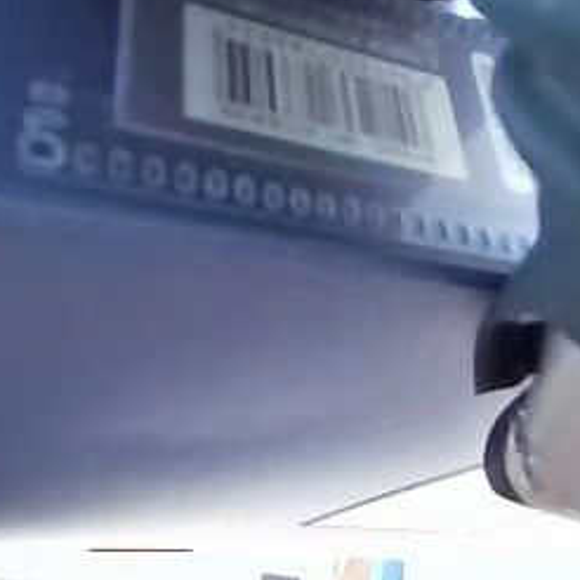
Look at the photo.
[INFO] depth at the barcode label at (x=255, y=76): 82 mm
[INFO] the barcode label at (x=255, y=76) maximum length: 33 mm
